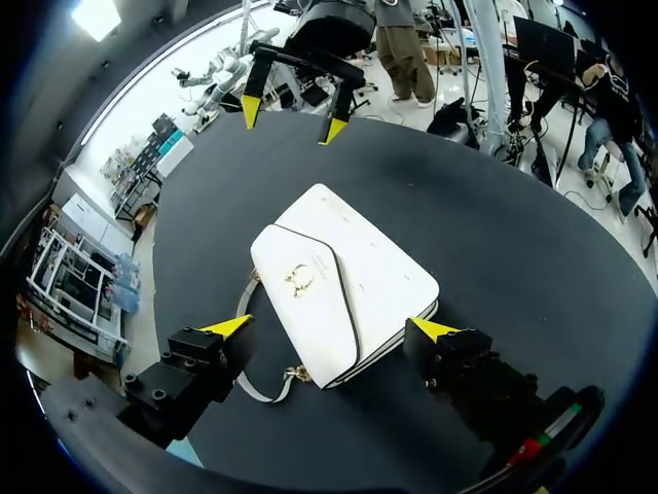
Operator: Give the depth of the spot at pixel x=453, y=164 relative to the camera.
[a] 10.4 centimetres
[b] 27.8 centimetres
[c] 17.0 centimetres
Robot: [b] 27.8 centimetres
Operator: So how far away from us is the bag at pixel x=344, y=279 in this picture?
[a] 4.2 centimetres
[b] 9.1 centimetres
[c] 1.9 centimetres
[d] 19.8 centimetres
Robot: [d] 19.8 centimetres
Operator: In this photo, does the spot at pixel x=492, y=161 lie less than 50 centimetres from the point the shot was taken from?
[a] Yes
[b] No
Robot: [a] Yes
